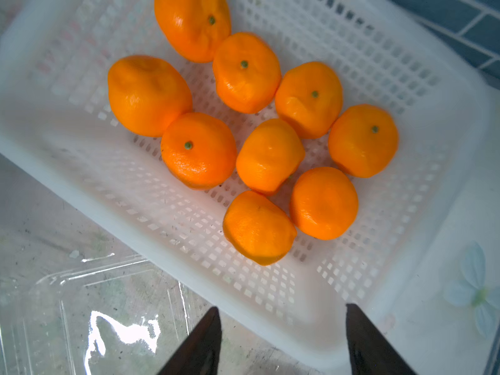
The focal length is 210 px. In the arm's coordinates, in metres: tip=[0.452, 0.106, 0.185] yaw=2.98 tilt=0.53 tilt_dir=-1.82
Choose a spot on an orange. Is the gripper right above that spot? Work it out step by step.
Orange: at (149, 91)
Where the gripper would land: (272, 258)
Gap right in the picture ≈ -0.119 m
Gap up in the picture ≈ 0.145 m
Picture right, in the arm's axes = (cos(yaw), sin(yaw)) = (cos(2.98), sin(2.98)) = (-0.987, 0.161)
Picture up, in the arm's axes = (-sin(yaw), cos(yaw)) = (-0.161, -0.987)
Move = gap right × picture right + gap up × picture up = -0.119 × (-0.987, 0.161) + 0.145 × (-0.161, -0.987) = (0.094, -0.162) m
Goal = tip + move = (0.452, 0.106) + (0.094, -0.162) = (0.546, -0.056) m
Distance to move = √(0.094² + (-0.162)²) = 0.187 m
Lined up (within 0.02 m)? 0.187 ≥ 0.02, so no
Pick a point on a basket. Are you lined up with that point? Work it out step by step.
Basket: at (45, 119)
Where the gripper would land: (272, 258)
Gap right in the picture ≈ -0.197 m
Gap up in the picture ≈ 0.113 m
Picture right, in the arm's axes = (cos(yaw), sin(yaw)) = (cos(2.98), sin(2.98)) = (-0.987, 0.161)
Picture up, in the arm's axes = (-sin(yaw), cos(yaw)) = (-0.161, -0.987)
Move = gap right × picture right + gap up × picture up = -0.197 × (-0.987, 0.161) + 0.113 × (-0.161, -0.987) = (0.176, -0.143) m
Goal = tip + move = (0.452, 0.106) + (0.176, -0.143) = (0.628, -0.037) m
Distance to move = √(0.176² + (-0.143)²) = 0.227 m
Lined up (within 0.02 m)? 0.227 ≥ 0.02, so no
